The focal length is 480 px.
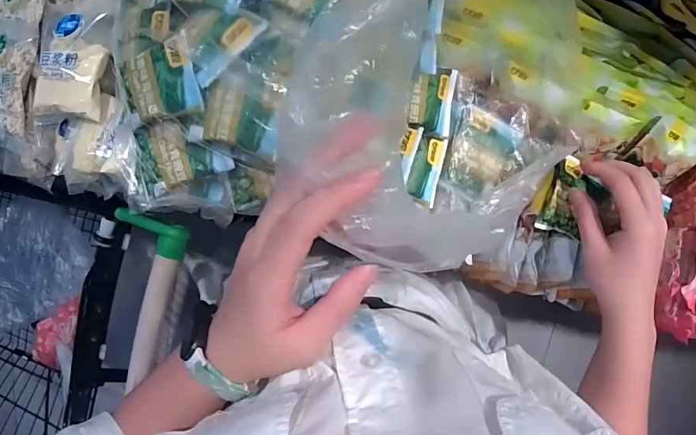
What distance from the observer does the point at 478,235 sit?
30.9 centimetres

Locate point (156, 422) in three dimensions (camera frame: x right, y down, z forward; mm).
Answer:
(-141, 138, 299)

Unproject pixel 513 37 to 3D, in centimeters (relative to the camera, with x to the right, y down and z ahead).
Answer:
(12.1, -14.4, 33.9)

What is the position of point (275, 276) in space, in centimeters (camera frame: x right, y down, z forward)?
(-3.6, 2.8, 23.4)

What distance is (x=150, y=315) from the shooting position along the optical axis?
454 millimetres

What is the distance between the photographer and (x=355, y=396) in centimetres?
27.0

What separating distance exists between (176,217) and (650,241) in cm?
43.4

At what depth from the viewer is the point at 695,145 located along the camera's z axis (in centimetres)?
36.8

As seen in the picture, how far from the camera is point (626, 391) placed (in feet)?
1.121

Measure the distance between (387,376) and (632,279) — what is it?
0.703 feet

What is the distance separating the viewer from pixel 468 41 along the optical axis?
1.141 feet

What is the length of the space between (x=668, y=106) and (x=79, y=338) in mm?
1003

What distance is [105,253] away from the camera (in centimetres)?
92.0

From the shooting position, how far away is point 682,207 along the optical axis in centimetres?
39.9

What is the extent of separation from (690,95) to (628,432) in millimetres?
316

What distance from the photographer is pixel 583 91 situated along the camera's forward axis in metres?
0.346
